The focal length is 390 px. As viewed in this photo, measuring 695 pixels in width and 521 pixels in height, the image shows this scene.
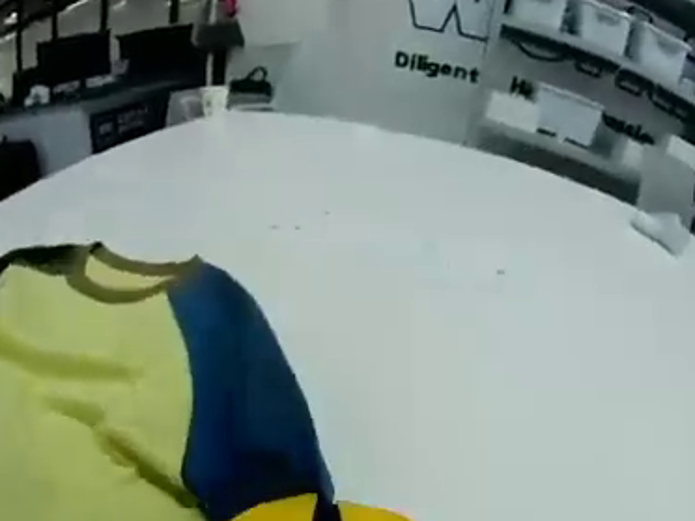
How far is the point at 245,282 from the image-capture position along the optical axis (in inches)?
12.35

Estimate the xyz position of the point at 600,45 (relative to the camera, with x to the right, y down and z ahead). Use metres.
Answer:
(1.227, -1.086, 1.415)

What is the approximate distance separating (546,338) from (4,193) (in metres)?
2.76

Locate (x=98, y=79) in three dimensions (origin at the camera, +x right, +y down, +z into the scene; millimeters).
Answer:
(-1736, -1392, 2225)

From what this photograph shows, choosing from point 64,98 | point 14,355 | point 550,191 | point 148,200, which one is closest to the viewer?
point 14,355

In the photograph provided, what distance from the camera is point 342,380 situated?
236 mm

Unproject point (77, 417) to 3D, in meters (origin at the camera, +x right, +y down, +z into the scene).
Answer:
(-0.151, 0.083, 0.170)

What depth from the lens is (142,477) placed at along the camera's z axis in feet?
0.51

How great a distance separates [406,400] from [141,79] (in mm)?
2739

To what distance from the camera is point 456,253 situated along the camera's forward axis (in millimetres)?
402

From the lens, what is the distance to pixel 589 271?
16.57 inches

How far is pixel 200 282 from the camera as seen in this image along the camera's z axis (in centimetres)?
27.6

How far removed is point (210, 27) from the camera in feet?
6.70

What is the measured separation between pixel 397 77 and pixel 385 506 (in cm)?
255.0

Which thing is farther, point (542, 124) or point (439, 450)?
point (542, 124)

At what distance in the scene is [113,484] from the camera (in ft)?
0.48

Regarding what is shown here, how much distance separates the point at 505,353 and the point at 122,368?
263mm

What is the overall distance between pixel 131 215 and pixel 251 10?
91.28 inches

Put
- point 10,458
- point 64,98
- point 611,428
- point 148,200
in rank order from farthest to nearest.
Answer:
1. point 64,98
2. point 148,200
3. point 611,428
4. point 10,458

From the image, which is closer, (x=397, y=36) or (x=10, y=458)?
(x=10, y=458)

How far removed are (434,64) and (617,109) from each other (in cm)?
120.6

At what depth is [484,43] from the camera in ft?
6.82

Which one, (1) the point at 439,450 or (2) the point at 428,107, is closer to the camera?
(1) the point at 439,450
